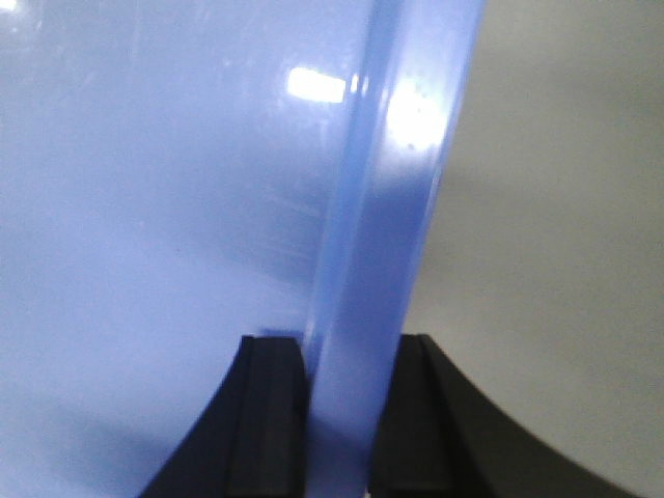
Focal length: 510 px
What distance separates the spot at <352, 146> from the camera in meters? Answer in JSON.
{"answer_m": 0.130}
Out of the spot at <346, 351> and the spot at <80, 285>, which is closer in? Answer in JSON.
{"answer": "spot at <346, 351>"}
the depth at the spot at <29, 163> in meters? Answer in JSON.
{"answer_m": 0.143}
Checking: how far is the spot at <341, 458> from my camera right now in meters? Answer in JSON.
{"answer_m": 0.092}
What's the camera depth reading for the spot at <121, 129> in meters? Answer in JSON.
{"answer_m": 0.139}
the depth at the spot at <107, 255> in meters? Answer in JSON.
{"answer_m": 0.147}
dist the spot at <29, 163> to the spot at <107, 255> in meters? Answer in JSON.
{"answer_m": 0.033}
